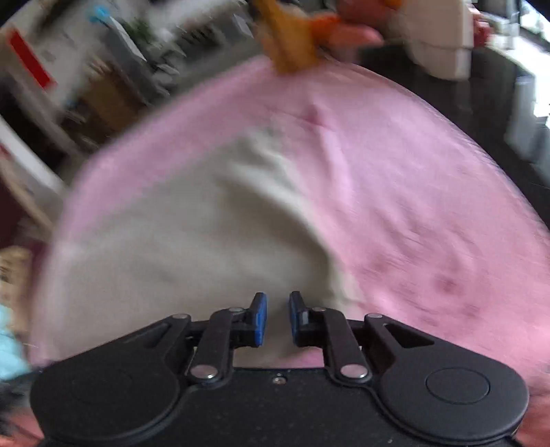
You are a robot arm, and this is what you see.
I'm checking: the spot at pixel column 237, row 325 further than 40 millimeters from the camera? yes
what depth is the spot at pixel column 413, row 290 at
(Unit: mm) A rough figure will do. 151
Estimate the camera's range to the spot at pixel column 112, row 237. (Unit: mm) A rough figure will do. 310
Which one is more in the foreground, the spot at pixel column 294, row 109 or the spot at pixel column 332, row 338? spot at pixel column 332, row 338
